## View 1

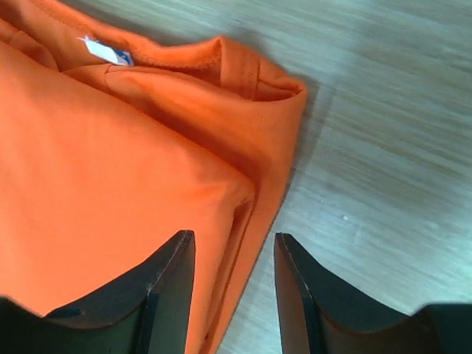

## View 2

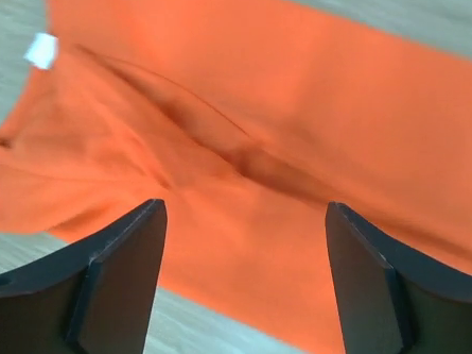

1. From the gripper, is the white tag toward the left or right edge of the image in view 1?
Left.
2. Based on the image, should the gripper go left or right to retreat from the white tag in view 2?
Right.
